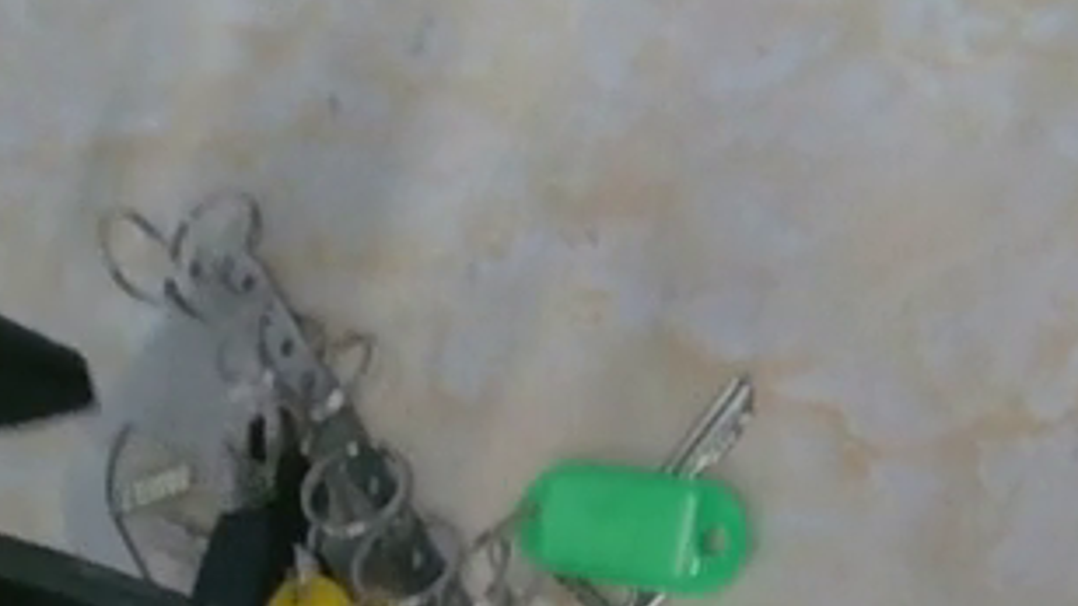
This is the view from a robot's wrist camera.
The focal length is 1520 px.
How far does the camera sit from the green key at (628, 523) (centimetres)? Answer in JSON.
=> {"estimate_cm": 28.4}
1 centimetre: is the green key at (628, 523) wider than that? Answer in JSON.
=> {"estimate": true}
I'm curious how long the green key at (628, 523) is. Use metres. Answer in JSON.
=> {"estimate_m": 0.045}
